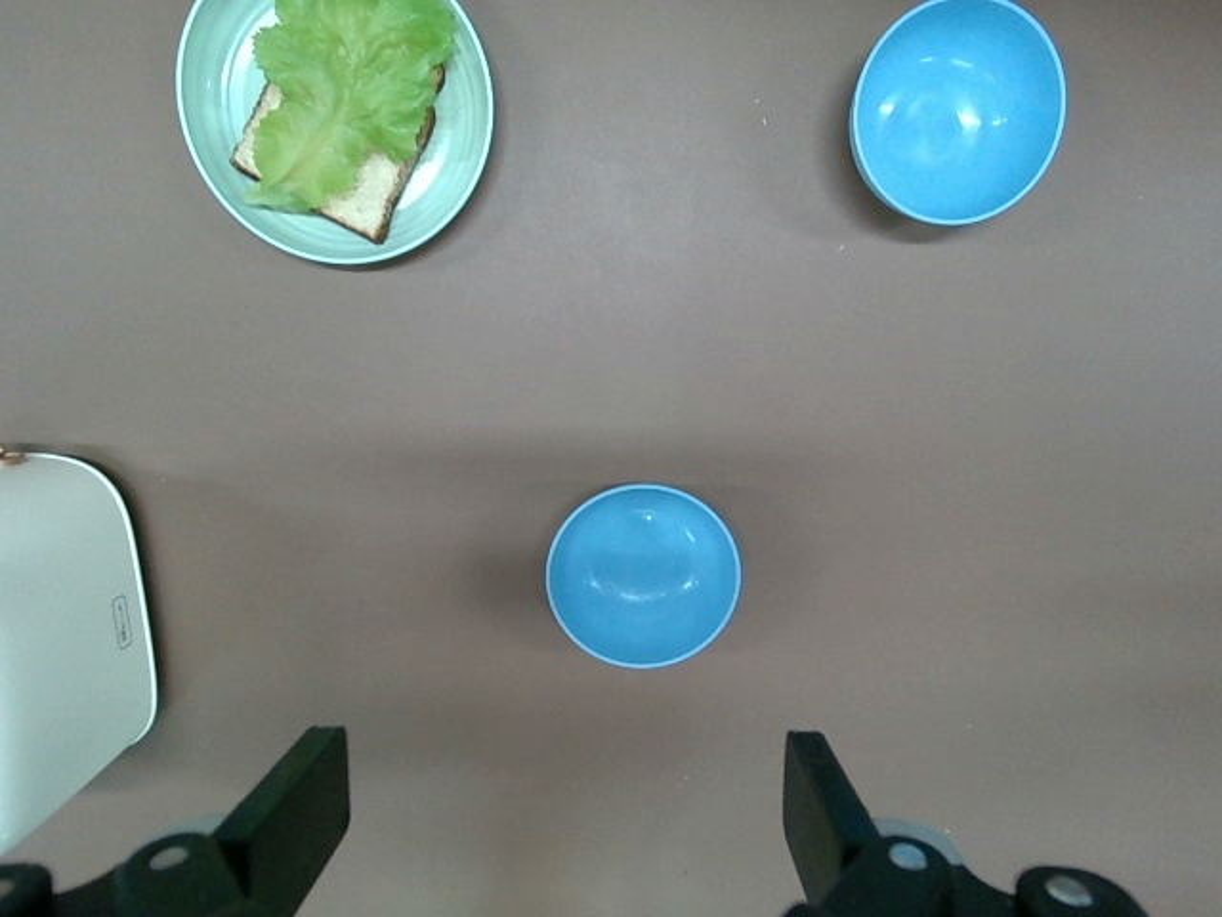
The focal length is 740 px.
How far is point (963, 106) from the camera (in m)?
0.493
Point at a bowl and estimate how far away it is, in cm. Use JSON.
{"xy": [957, 123], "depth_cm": 49.6}
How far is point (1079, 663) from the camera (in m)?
0.590
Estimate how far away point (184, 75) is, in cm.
46.7
